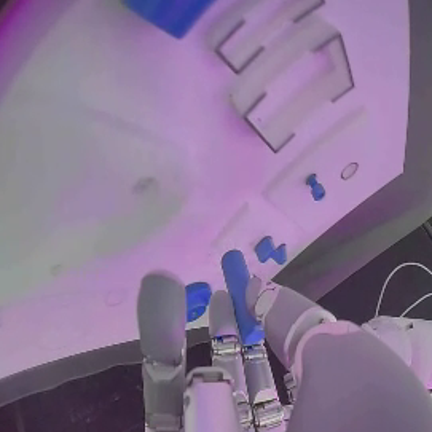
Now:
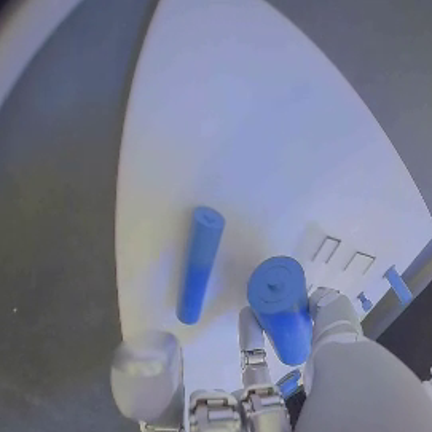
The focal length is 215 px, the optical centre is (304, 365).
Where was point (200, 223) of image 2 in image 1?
moved
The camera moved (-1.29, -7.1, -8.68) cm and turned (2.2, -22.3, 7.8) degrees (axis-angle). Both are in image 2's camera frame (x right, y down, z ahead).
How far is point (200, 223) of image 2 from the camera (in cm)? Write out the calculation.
Same point in image 1: it moved, so can't triangulate
Depth by eye: about 7.2 cm
